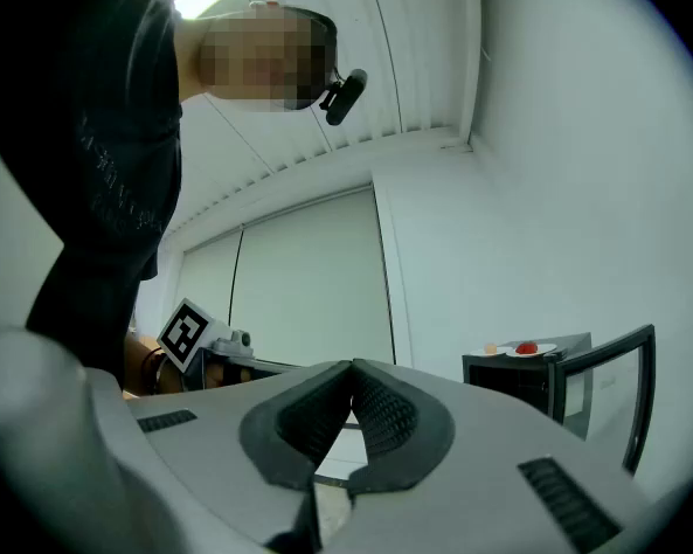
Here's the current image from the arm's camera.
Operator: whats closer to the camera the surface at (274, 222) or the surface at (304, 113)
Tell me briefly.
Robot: The surface at (304, 113), it seems.
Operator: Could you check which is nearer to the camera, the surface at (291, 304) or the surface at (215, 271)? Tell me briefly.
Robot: The surface at (291, 304) is closest.
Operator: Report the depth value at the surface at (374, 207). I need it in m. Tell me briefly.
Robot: 1.54 m.
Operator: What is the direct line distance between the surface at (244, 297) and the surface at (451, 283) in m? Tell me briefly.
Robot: Roughly 1.92 m in a straight line.
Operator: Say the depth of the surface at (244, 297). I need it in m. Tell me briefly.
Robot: It's roughly 1.77 m from the lens.
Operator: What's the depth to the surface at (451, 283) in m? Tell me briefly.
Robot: It's 1.00 m away.
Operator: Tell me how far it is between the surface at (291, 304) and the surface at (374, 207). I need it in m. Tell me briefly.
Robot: About 1.15 m, straight-line.
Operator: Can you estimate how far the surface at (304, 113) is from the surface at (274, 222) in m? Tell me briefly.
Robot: Close to 1.17 m.
